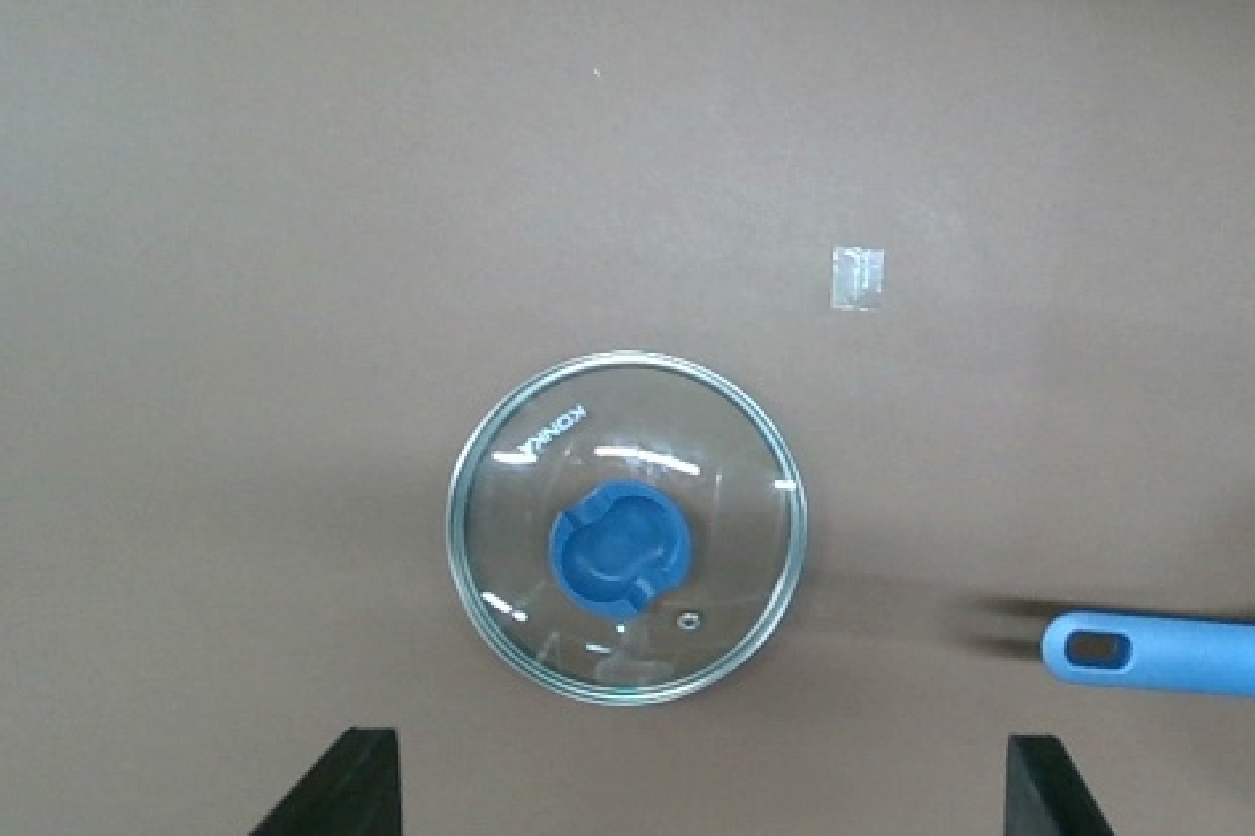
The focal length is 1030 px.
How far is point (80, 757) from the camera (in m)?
0.489
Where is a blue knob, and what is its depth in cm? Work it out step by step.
Position in the image: (619, 540)
Endpoints: (563, 590), (677, 507)
Apparent size = sqrt((677 - 563)**2 + (590 - 507)**2) = 141 px
Actual size ~ 6.1 cm
Distance = focal length * actual size / apparent size = 1030 * 6.1 / 141 = 44.6 cm
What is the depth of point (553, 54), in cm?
49.1
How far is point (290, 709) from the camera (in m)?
0.493
